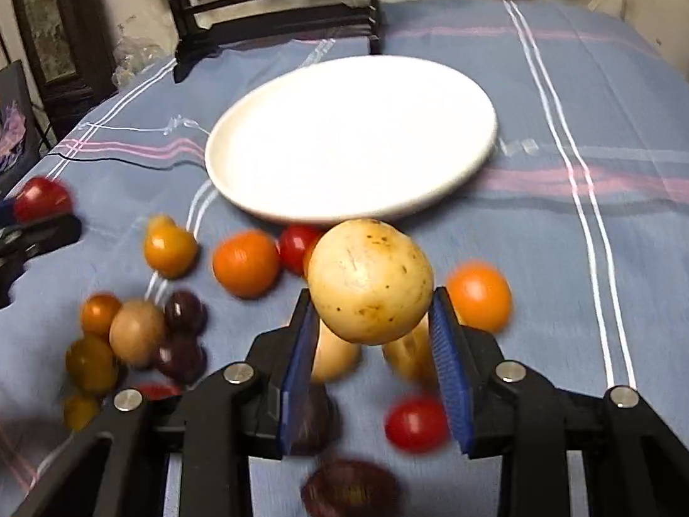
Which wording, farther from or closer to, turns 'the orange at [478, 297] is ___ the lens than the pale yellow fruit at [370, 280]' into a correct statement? Farther from
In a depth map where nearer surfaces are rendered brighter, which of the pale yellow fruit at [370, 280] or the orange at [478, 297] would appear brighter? The pale yellow fruit
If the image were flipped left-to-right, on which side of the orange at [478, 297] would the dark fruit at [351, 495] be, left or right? Right
